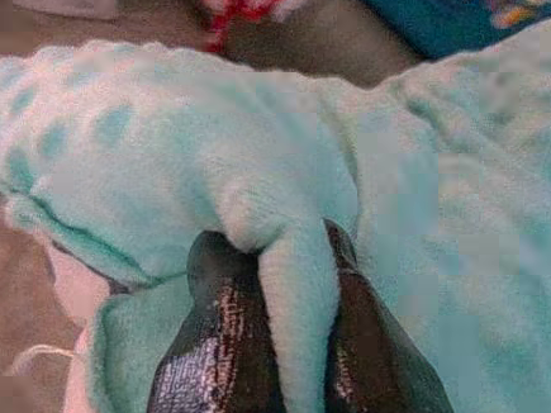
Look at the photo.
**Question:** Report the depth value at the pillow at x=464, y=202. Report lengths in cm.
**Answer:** 13.2 centimetres

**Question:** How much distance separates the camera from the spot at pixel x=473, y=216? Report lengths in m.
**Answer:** 0.129 metres

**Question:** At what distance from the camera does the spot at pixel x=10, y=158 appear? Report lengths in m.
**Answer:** 0.123 metres

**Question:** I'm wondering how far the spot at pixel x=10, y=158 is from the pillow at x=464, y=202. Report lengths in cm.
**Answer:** 11.5 centimetres

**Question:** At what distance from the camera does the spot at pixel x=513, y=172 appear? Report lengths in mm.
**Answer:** 145 millimetres

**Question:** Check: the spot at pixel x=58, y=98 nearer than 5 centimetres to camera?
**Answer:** No

